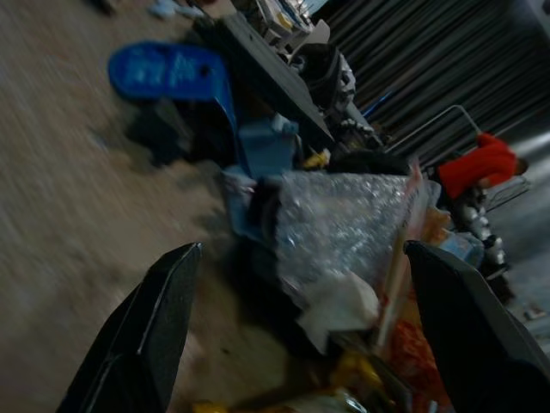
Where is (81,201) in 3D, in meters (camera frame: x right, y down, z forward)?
(-0.098, 0.000, 0.176)

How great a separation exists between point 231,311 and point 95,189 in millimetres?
106

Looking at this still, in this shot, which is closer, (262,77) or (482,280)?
(482,280)

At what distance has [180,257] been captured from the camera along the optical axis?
95 mm

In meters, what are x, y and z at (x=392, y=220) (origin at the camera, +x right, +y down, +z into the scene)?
(0.080, 0.013, 0.238)

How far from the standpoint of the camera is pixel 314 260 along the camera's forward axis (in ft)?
0.68

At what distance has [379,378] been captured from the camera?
194 millimetres

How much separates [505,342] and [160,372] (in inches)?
2.78

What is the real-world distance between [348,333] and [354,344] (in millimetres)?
10

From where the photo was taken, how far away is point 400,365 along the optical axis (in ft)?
0.66

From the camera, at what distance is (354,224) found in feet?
0.74

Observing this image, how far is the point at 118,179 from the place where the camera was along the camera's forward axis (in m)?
0.20

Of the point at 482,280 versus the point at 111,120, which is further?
the point at 111,120

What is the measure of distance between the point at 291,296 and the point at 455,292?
122 millimetres

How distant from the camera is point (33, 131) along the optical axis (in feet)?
0.58

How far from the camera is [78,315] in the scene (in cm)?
14.3

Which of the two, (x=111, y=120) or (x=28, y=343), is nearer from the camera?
(x=28, y=343)

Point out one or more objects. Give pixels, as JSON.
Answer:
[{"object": "crumpled clear plastic bag", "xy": [344, 218]}]
